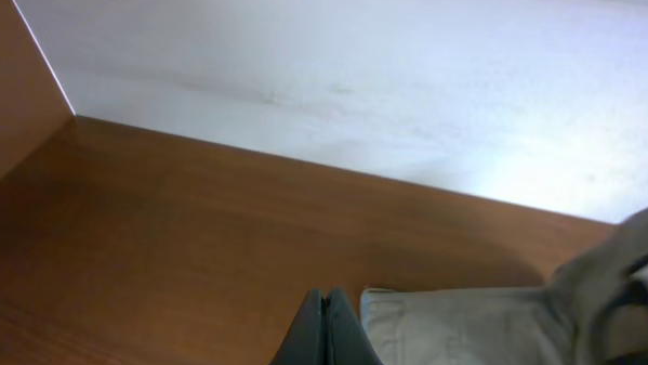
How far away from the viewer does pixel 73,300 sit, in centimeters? about 47.0 centimeters
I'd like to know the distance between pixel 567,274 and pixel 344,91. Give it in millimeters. about 434 millimeters
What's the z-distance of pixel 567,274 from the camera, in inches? about 19.9 inches
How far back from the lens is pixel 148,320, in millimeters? about 462 millimeters
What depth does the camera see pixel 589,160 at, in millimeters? about 570 millimeters
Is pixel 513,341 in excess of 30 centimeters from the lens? yes
